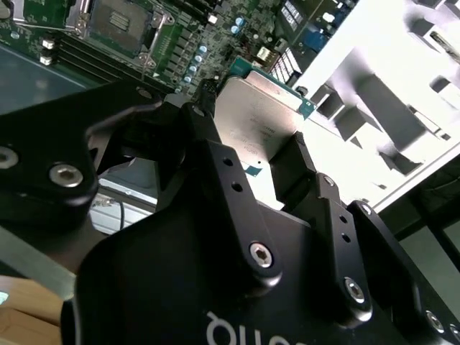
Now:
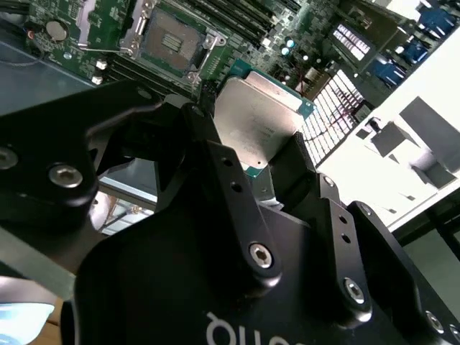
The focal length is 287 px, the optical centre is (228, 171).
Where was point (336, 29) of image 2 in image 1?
[284, 6]
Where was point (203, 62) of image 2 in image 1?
[152, 42]
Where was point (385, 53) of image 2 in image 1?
[317, 23]
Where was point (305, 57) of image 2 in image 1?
[256, 36]
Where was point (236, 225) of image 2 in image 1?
on the gripper
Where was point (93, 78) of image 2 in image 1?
[41, 58]
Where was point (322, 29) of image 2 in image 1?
[271, 6]
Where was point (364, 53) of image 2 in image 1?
[298, 24]
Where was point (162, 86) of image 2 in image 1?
[114, 68]
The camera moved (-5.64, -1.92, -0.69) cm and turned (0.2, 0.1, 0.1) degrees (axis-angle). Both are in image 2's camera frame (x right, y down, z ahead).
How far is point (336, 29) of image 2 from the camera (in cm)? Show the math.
Same point in image 1: (284, 6)
Lens distortion: small
Corrected for the turn = (284, 6) rotated by (-0.2, -0.1, -0.1) degrees = (283, 7)
Disparity in x = 283 − 336 = -53 px
Pixels from centre = 283 − 228 = 55 px
Depth = (focal length × move right − pixels from centre × move ahead) ÷ disparity = (287 × (-5.64) − 55 × (-0.69)) ÷ (-53) = (-1618.68 − (-37.95)) ÷ (-53) = -1580.73 ÷ (-53) = 29.8 cm
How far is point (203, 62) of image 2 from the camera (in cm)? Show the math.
Same point in image 1: (152, 42)
Lens distortion: small
Corrected for the turn = (152, 42) rotated by (-0.2, -0.1, -0.1) degrees = (151, 43)
Disparity in x = 151 − 203 = -52 px
Pixels from centre = 151 − 228 = -77 px
Depth = (focal length × move right − pixels from centre × move ahead) ÷ disparity = (287 × (-5.64) − (-77) × (-0.69)) ÷ (-52) = (-1618.68 − 53.13) ÷ (-52) = -1671.81 ÷ (-52) = 32.2 cm
